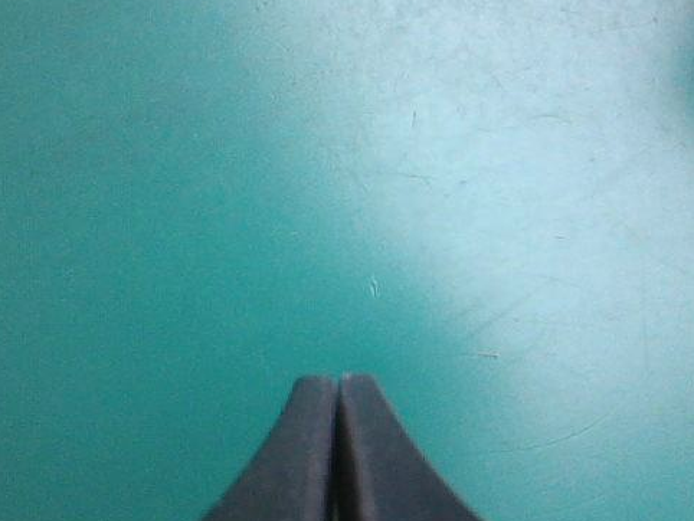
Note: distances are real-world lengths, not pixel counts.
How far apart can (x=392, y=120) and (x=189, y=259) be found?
10.0 centimetres

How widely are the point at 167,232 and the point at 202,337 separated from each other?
0.045m

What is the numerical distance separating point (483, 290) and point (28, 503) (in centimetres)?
20.3

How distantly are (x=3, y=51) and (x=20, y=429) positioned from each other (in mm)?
159

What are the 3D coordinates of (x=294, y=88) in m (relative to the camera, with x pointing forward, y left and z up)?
(0.287, 0.021, 0.070)

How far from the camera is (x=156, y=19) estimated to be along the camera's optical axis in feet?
0.965

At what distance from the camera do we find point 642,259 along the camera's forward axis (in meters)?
0.273

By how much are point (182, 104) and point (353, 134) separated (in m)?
0.072

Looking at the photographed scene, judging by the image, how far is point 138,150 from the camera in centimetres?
29.3

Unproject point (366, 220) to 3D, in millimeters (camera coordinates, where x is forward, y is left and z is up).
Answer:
(283, -8, 16)

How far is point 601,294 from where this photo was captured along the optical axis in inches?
10.77

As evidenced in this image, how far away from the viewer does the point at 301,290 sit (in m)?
0.284

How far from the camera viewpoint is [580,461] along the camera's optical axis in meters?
0.273

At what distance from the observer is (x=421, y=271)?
0.280 meters

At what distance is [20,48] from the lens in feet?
0.983

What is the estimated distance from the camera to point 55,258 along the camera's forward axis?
11.60 inches

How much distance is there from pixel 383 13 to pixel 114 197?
0.438 feet

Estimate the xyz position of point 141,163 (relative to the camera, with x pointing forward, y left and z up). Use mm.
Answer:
(292, 85, 40)
